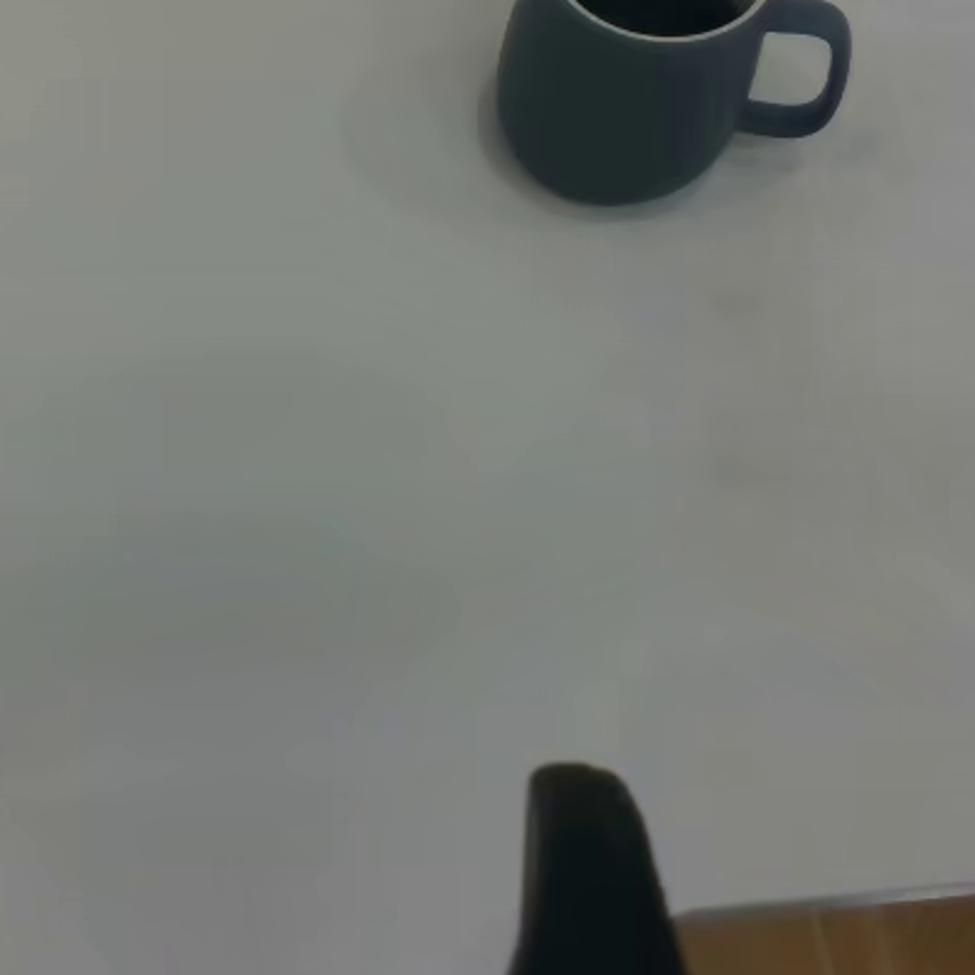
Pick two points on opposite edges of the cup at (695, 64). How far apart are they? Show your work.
Physical span ≈ 13.3 cm
Endpoints: (498, 64), (850, 64)
Apparent span = 850 - 498 = 352 px
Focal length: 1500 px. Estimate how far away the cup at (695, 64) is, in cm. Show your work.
Depth = focal length * physical span / apparent span = 1500 * 13.3 / 352 = 56.7 cm
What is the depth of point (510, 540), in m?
0.525
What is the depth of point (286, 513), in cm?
52.6
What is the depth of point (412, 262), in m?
0.572
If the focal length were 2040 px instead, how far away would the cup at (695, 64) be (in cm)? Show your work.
Depth = focal length * physical span / apparent span = 2040 * 13.3 / 352 = 77.1 cm
